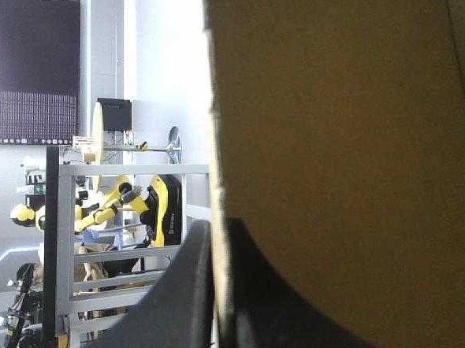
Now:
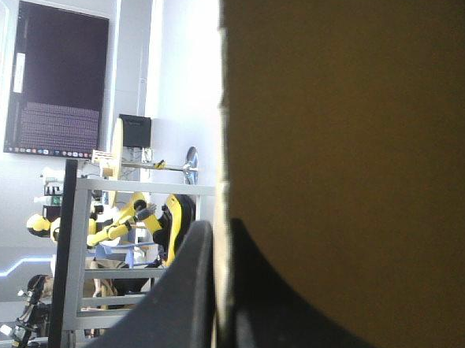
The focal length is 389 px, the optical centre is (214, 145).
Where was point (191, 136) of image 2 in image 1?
[173, 116]
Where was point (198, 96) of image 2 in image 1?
[177, 76]
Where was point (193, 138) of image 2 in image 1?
[175, 118]
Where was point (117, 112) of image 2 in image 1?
[95, 96]
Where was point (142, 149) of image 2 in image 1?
[123, 132]
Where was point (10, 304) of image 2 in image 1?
[0, 295]
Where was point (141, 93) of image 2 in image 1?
[118, 76]
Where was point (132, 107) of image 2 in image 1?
[110, 90]
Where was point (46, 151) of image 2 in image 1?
[24, 140]
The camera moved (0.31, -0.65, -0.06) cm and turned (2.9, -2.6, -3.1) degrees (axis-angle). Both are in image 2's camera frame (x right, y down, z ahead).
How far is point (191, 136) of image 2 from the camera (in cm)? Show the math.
Match in image 1: (173, 116)
Lens distortion: small
Corrected for the turn = (173, 116) rotated by (-2.9, 2.6, 3.1) degrees = (192, 134)
Parallax in y = 134 - 136 = -2 px, too small to triangulate
Depth ≈ 347.9 cm
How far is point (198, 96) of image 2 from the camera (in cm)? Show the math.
Match in image 1: (177, 76)
Lens distortion: small
Corrected for the turn = (177, 76) rotated by (-2.9, 2.6, 3.1) degrees = (198, 95)
Parallax in y = 95 - 96 = -1 px, too small to triangulate
Depth ≈ 340.6 cm
